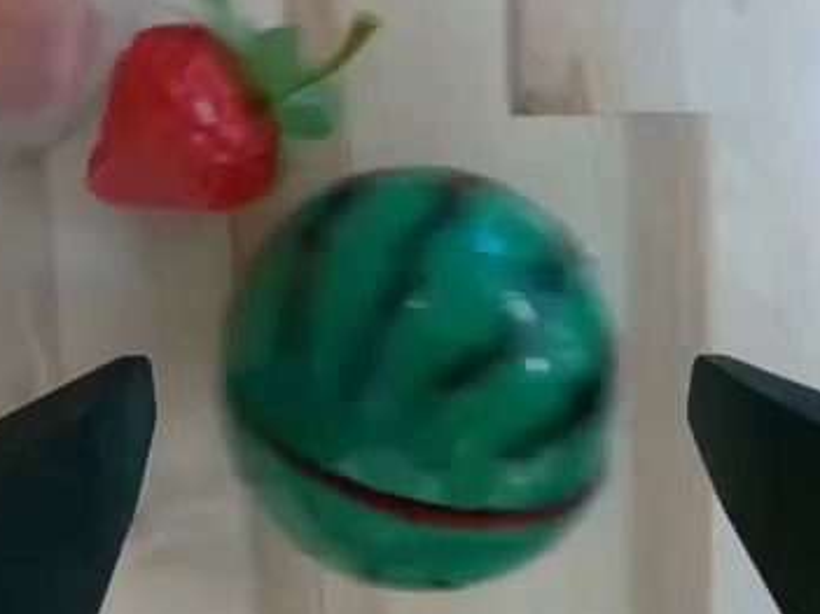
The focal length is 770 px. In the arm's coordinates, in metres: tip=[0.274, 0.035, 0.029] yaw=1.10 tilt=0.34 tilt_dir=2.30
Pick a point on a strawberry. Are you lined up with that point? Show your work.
Strawberry: pixel (190, 117)
Going straight down, the gripper lands at: (446, 387)
Error right in the picture ≈ -0.037 m
Error up in the picture ≈ 0.040 m
Picture right, in the arm's axes = (cos(yaw), sin(yaw)) = (cos(1.10), sin(1.10)) = (0.454, 0.891)
Picture up, in the arm's axes = (-sin(yaw), cos(yaw)) = (-0.891, 0.454)
Move = error right · picture right + error up · picture up = -0.037 · (0.454, 0.891) + 0.040 · (-0.891, 0.454) = (-0.052, -0.015) m
Target = tip + move = (0.274, 0.035) + (-0.052, -0.015) = (0.222, 0.020) m
Length of the move = √((-0.052)² + (-0.015)²) = 0.054 m
Lined up (within 0.02 m)? 0.054 ≥ 0.02, so no
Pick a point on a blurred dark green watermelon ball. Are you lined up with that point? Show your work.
Blurred dark green watermelon ball: pixel (412, 377)
Going straight down, the gripper lands at: (446, 387)
Error right in the picture ≈ -0.006 m
Error up in the picture ≈ 0.004 m
Picture right, in the arm's axes = (cos(yaw), sin(yaw)) = (cos(1.10), sin(1.10)) = (0.454, 0.891)
Picture up, in the arm's axes = (-sin(yaw), cos(yaw)) = (-0.891, 0.454)
Move = error right · picture right + error up · picture up = -0.006 · (0.454, 0.891) + 0.004 · (-0.891, 0.454) = (-0.006, -0.004) m
Target = tip + move = (0.274, 0.035) + (-0.006, -0.004) = (0.268, 0.031) m
Length of the move = √((-0.006)² + (-0.004)²) = 0.007 m
Lined up (within 0.02 m)? 0.007 < 0.02, so yes
